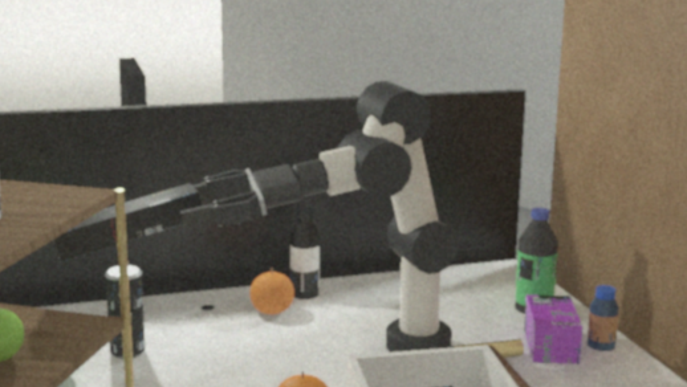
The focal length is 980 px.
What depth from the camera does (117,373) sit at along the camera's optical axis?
4.774 feet

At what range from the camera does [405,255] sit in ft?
4.805

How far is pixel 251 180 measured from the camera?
1349 mm

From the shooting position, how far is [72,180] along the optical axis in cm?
169.3

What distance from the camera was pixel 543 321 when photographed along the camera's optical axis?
1.487m

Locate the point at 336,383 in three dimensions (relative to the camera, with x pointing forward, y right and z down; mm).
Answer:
(1426, -10, 276)

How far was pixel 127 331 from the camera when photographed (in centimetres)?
121.4

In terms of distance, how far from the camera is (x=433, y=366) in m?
1.361

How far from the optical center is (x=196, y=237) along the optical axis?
1.784 m

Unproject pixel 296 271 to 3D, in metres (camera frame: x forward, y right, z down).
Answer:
(1.715, -0.082, 0.135)

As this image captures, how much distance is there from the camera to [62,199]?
1.129m
